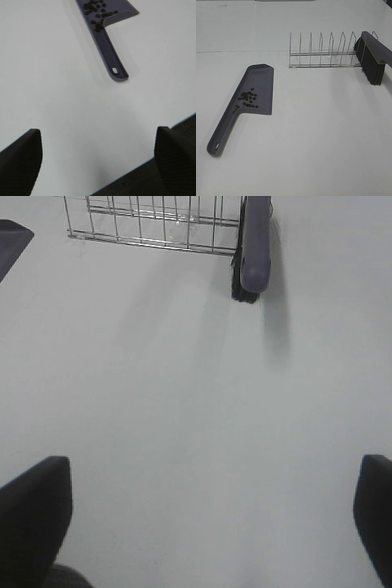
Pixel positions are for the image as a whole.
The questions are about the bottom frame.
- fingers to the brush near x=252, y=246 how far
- Approximately 323 mm.
